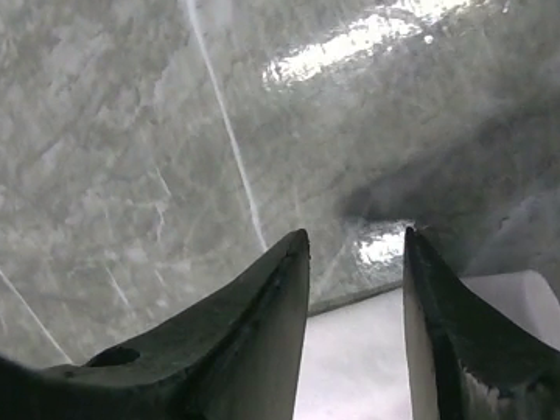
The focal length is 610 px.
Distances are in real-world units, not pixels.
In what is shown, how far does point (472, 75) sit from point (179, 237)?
0.109 m

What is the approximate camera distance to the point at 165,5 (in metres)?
0.157

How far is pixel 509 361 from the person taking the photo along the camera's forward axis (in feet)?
0.234

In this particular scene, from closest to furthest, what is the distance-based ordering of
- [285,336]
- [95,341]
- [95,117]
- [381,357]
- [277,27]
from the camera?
[285,336], [277,27], [381,357], [95,117], [95,341]

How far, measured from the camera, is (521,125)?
11.9cm

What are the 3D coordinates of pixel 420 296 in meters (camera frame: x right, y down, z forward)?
(0.024, 0.014, 0.101)

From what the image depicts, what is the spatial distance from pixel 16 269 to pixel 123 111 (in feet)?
0.369

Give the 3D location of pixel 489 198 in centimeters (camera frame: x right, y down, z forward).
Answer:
(4.6, -0.2, 13.0)

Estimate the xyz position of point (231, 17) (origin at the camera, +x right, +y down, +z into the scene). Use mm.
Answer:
(-12, -46, 147)

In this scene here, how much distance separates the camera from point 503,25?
4.39 inches

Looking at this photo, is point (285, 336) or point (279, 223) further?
point (279, 223)

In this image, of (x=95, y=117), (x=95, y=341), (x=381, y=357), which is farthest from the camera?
(x=95, y=341)

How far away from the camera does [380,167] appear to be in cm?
14.3

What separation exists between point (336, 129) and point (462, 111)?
3.2cm

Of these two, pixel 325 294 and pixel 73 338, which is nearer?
pixel 325 294

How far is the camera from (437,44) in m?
0.121

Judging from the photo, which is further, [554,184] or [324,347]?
[324,347]

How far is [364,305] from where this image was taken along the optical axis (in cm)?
16.6

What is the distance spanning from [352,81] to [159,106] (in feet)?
0.205

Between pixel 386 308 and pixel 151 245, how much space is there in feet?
0.274

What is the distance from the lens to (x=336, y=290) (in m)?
0.169

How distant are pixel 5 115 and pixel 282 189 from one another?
110 millimetres

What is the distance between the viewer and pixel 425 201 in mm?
140
